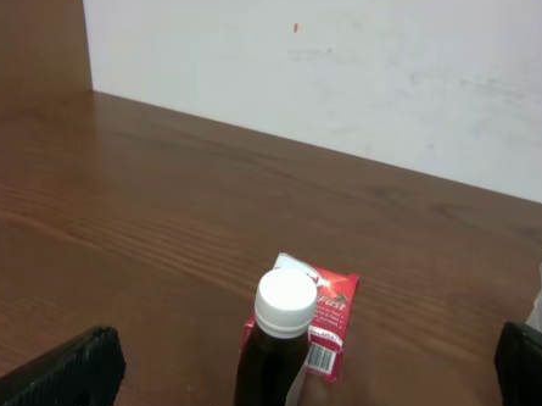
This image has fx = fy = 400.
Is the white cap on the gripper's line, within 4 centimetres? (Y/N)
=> N.
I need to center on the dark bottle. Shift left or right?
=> Left.
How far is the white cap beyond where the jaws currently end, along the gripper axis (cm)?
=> 7.6 centimetres.
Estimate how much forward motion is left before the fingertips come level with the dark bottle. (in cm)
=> 7.0 centimetres.
